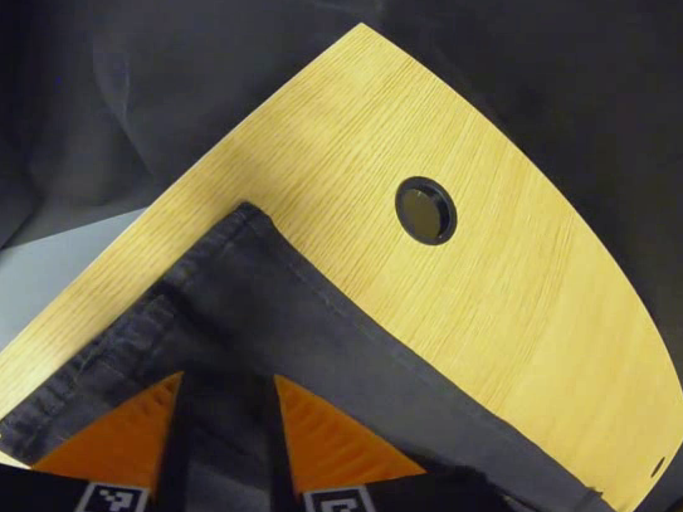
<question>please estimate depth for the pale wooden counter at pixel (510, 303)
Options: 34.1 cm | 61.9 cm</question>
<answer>34.1 cm</answer>
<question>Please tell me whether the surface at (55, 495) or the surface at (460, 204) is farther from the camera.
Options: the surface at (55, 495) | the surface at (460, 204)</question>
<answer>the surface at (460, 204)</answer>
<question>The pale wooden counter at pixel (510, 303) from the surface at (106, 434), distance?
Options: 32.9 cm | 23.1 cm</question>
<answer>32.9 cm</answer>
